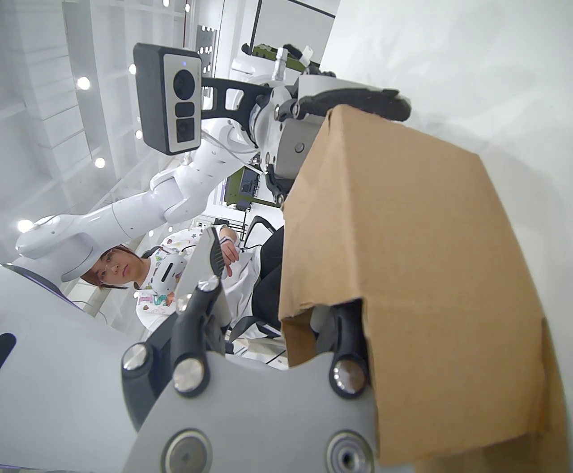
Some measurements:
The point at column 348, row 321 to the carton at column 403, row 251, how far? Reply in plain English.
The segment joining the point at column 348, row 321 and the carton at column 403, row 251 has a length of 2.9 cm.
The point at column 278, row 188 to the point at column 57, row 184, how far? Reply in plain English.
The segment joining the point at column 278, row 188 and the point at column 57, row 184 has a length of 591.2 cm.
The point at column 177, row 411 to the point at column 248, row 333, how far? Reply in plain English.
The segment joining the point at column 177, row 411 and the point at column 248, row 333 has a length of 85.6 cm.
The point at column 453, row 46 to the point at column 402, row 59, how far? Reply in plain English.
The segment joining the point at column 453, row 46 and the point at column 402, row 59 has a length of 5.9 cm.
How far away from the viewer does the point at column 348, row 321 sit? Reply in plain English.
The camera's distance to the point at column 348, row 321 comes out to 6.9 cm.
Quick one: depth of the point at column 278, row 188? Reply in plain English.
In camera coordinates, the point at column 278, row 188 has a depth of 17.7 cm.
